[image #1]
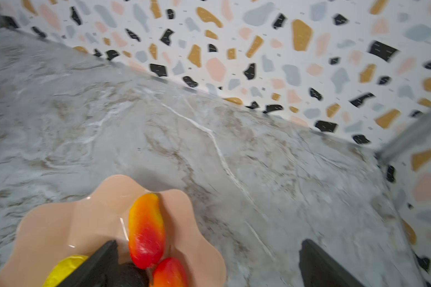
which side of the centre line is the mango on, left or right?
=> left
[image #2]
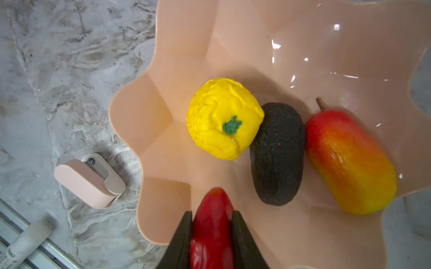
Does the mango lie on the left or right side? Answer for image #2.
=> right
